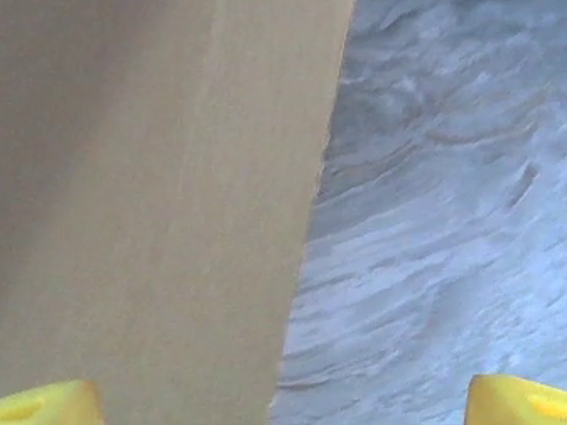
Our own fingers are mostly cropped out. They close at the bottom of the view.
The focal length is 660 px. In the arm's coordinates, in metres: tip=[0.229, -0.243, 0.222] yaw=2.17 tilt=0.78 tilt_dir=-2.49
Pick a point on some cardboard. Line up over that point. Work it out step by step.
Cardboard: pixel (29, 105)
Spot straight below the gripper: (307, 401)
Offset right in the picture ≈ -0.134 m
Offset up in the picture ≈ 0.137 m
Picture right, in the arm's axes = (cos(yaw), sin(yaw)) = (cos(2.17), sin(2.17)) = (-0.564, 0.826)
Picture up, in the arm's axes = (-sin(yaw), cos(yaw)) = (-0.826, -0.564)
Move = offset right × picture right + offset up × picture up = -0.134 × (-0.564, 0.826) + 0.137 × (-0.826, -0.564) = (-0.038, -0.188) m
Target = tip + move = (0.229, -0.243) + (-0.038, -0.188) = (0.191, -0.431) m
Distance to move = √((-0.038)² + (-0.188)²) = 0.192 m
Already lined up (within 0.02 m)? 0.192 ≥ 0.02, so no
